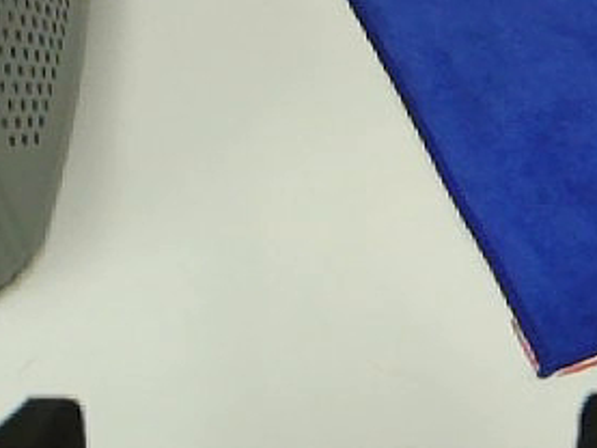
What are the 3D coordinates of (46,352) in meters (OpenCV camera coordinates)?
(-0.102, 0.052, 0.438)

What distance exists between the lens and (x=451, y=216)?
459mm

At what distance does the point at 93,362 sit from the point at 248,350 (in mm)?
63

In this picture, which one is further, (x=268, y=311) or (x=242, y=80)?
(x=242, y=80)

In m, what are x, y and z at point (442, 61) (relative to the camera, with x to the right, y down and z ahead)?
(0.071, -0.080, 0.515)

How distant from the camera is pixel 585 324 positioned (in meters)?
0.415

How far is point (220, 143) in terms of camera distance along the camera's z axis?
50.1 centimetres

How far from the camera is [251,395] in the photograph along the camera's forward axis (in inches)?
16.30

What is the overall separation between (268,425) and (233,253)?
0.085m

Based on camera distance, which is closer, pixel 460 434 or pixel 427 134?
pixel 460 434

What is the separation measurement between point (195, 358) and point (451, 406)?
0.103 m

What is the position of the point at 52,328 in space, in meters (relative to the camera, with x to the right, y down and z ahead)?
(-0.101, 0.043, 0.445)

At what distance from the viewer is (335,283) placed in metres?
0.443

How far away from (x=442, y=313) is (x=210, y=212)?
4.56 inches

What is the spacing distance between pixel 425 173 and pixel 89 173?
156mm

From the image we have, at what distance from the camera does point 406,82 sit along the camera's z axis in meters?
0.509

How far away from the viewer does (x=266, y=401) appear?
0.412m

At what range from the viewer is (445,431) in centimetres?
39.5

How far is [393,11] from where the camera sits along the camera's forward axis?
1.777ft

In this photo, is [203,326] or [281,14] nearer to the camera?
[203,326]
